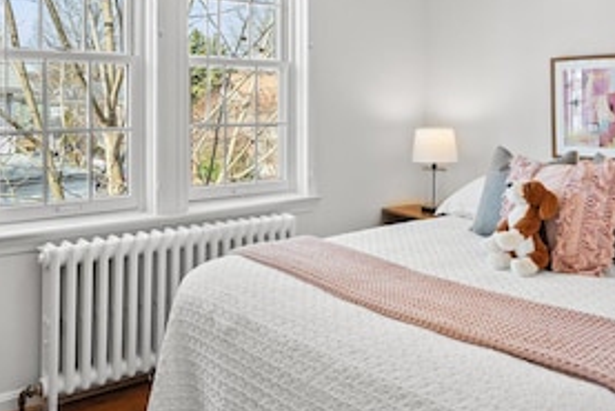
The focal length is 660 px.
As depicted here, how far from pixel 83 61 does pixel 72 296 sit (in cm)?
105

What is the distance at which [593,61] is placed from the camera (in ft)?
11.2

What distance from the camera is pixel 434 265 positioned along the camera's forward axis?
8.37 ft

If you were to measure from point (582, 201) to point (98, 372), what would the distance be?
6.99 feet

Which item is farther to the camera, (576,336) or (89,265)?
(89,265)

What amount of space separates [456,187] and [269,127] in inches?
51.7

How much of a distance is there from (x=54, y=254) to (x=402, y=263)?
1434 mm

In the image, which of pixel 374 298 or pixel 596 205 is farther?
pixel 596 205

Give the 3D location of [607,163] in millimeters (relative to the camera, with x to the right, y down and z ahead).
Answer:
(1180, -179, 2617)

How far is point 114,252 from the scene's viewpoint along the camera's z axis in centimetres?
293

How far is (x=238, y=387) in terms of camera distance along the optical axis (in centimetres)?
215

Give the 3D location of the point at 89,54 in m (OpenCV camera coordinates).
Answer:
(-1.01, -0.71, 2.97)

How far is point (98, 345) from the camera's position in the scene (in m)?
2.96

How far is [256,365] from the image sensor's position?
207 centimetres

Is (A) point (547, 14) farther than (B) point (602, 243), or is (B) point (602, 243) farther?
(A) point (547, 14)

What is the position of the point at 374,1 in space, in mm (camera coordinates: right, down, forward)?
(413, -1275, 3942)

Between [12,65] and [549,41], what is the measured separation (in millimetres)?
2801

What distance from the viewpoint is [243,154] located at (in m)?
3.64

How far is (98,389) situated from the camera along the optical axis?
310 centimetres

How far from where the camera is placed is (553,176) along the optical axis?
268 centimetres

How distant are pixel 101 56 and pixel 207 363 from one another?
154 cm

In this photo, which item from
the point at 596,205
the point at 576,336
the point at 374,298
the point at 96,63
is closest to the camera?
the point at 576,336

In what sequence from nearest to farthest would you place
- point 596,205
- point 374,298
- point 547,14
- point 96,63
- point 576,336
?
1. point 576,336
2. point 374,298
3. point 596,205
4. point 96,63
5. point 547,14
